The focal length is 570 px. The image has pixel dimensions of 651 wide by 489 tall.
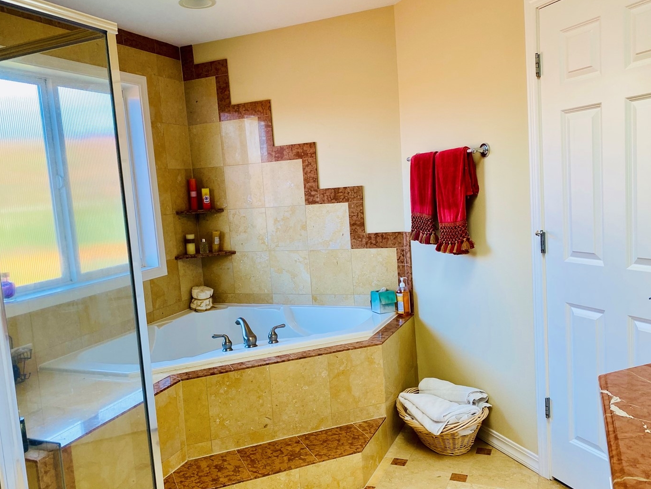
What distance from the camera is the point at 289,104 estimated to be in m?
3.56

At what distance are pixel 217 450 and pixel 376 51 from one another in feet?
7.68

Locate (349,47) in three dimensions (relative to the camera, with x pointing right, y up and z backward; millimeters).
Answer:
(140, 1166, -3412)

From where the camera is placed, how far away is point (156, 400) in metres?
2.32

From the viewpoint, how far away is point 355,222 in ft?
11.5

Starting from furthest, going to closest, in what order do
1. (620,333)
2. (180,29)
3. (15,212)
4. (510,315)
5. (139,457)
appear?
1. (180,29)
2. (510,315)
3. (620,333)
4. (139,457)
5. (15,212)

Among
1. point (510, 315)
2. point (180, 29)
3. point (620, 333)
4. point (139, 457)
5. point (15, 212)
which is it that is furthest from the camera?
point (180, 29)

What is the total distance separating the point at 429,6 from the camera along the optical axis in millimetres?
2978

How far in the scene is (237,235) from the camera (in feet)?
12.4

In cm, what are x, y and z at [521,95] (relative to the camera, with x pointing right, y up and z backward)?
(84, 64, -249)

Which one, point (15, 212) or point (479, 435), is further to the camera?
point (479, 435)

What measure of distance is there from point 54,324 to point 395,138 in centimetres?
238

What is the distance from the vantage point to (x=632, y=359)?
6.87 ft

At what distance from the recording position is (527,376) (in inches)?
104

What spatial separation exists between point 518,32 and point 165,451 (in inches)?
91.6

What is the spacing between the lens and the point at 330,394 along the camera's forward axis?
2766 millimetres

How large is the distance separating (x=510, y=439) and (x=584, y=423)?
21.0 inches

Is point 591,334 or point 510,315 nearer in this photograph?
point 591,334

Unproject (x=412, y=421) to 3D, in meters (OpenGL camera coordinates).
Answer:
(0.43, -0.87, -2.79)

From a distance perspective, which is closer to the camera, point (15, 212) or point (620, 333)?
point (15, 212)

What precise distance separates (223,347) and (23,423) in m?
1.79

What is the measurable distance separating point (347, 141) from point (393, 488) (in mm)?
1964

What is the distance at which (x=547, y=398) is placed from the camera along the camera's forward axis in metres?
2.51
